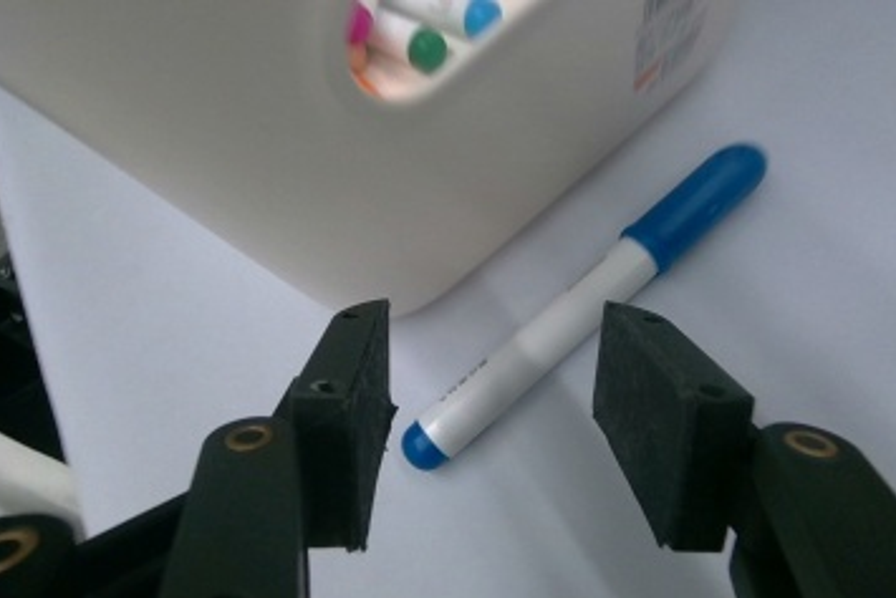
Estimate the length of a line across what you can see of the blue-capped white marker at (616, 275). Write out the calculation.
Actual span ≈ 13.5 cm
Opposite edges: (409, 458), (758, 151)
Span in the image = √((758 - 409)² + (458 - 151)²) = 465 px
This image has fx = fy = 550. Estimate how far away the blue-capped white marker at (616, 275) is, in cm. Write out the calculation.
Depth = focal length · actual span / span in the image = 550 · 13.5 / 465 = 16.0 cm
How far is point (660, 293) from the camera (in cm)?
16.5
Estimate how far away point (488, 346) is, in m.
0.174
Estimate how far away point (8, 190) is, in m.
0.276
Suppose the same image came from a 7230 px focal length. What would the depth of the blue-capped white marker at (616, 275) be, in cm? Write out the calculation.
Depth = focal length · actual span / span in the image = 7230 · 13.5 / 465 = 209.9 cm
